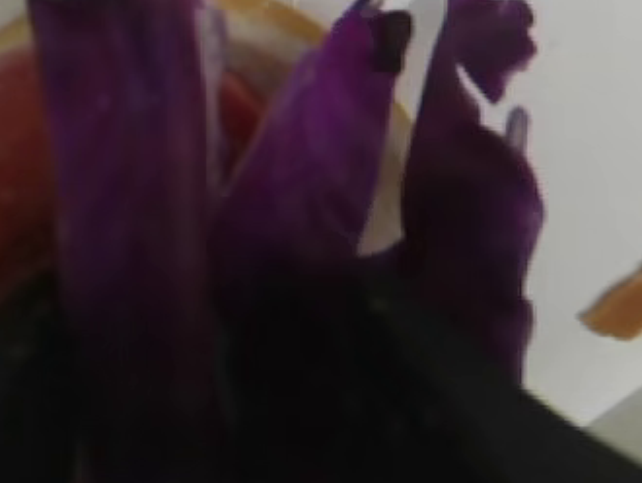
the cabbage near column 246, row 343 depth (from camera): 11.9 centimeters
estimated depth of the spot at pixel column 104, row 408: 11.6 centimeters
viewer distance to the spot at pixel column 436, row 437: 8.7 centimeters
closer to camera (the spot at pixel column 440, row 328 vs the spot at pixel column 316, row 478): the spot at pixel column 440, row 328
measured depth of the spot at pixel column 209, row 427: 11.8 centimeters
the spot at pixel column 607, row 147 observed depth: 18.2 centimeters
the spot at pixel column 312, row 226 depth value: 11.9 centimeters
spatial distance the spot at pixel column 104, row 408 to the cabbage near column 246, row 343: 1.9 centimeters
